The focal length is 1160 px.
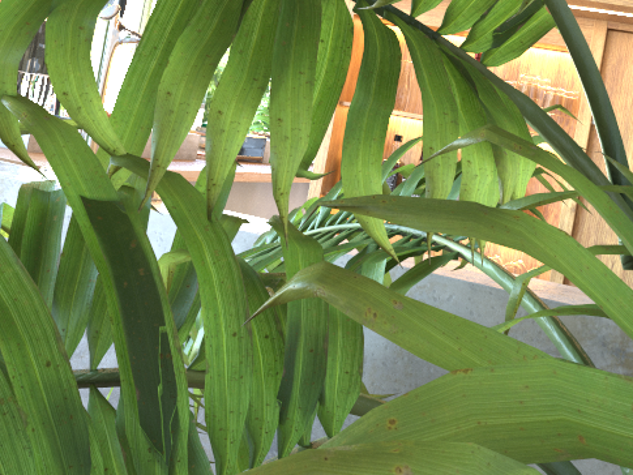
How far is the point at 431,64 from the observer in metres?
1.05

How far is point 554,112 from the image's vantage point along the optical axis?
176 inches

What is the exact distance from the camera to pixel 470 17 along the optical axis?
4.00 ft

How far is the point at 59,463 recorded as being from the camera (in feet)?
2.64

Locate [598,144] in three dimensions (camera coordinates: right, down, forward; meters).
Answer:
(1.08, -0.35, 4.39)

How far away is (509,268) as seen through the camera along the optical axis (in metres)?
4.57

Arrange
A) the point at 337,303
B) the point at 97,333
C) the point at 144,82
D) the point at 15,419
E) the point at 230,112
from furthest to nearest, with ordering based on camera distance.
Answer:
the point at 97,333 → the point at 144,82 → the point at 230,112 → the point at 15,419 → the point at 337,303

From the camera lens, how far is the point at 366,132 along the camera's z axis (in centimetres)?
102

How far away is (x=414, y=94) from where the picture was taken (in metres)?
4.81

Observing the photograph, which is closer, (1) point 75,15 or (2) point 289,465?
(2) point 289,465

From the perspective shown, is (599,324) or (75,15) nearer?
(75,15)

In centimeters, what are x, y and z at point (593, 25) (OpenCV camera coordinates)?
(107, -81, 435)

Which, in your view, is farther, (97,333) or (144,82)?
(97,333)

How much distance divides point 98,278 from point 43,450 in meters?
0.49

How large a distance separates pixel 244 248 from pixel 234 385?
6.03 ft

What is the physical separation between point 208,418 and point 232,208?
6.68 meters

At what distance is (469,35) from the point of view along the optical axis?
3.98 feet

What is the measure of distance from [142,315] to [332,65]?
319 mm

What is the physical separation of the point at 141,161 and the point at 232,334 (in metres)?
0.18

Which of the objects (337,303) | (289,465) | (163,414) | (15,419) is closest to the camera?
(289,465)

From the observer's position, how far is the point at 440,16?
460cm

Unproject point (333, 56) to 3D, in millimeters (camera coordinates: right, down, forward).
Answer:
(15, -167, 1069)

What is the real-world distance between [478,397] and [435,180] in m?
0.59
